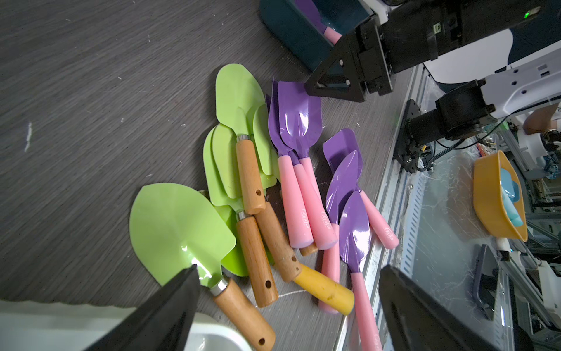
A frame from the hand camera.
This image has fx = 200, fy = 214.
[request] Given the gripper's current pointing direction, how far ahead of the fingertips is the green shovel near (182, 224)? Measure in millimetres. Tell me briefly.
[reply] 76 millimeters forward.
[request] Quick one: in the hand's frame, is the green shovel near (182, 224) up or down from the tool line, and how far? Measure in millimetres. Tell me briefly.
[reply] It's 35 millimeters down in the gripper's frame.
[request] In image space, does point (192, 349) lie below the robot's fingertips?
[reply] Yes.
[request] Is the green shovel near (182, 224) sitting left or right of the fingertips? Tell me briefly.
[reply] For the green shovel near (182, 224), it's left.
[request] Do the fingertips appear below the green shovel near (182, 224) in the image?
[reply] Yes.
